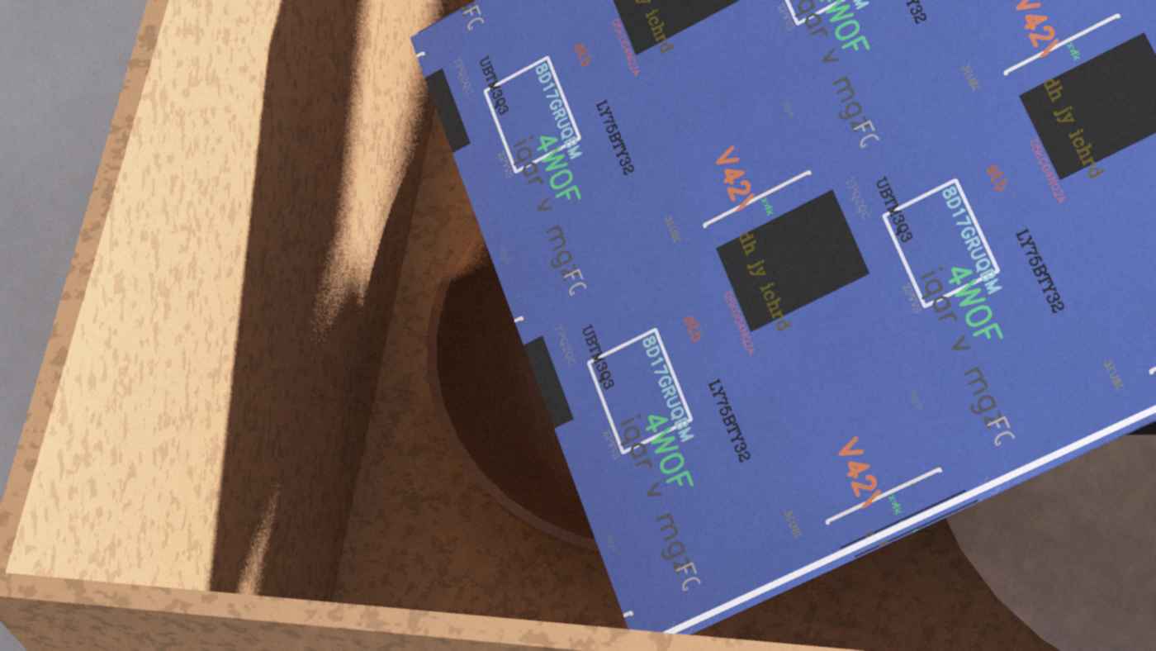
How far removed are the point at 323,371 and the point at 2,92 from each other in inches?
8.34

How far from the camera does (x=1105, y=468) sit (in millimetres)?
649

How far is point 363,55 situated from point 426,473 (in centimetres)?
12.7

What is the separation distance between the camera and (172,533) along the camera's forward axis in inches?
20.97

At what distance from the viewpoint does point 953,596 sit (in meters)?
0.645

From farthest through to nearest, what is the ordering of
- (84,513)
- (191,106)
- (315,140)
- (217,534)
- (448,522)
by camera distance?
(448,522)
(315,140)
(217,534)
(191,106)
(84,513)

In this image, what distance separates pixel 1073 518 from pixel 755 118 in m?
0.190

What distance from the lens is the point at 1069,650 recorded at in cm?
61.5

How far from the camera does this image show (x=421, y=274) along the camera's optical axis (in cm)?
72.1

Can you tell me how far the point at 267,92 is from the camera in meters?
0.579

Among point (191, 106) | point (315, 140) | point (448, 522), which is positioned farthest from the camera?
point (448, 522)

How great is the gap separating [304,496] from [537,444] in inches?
3.06

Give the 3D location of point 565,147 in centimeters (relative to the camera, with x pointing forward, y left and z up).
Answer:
(53.1, 0.3, 4.2)

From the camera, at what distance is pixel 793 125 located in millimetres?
510

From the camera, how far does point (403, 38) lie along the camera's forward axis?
2.317 feet

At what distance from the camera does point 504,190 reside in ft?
1.751

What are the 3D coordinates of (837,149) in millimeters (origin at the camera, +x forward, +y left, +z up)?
(505, -58, 39)

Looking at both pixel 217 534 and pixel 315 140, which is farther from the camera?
pixel 315 140

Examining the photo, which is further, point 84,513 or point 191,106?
point 191,106

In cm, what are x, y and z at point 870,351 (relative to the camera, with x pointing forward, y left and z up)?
(49.0, -6.3, -0.6)

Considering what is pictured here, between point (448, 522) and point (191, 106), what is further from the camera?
point (448, 522)

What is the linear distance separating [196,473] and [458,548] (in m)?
0.142

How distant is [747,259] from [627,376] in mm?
38
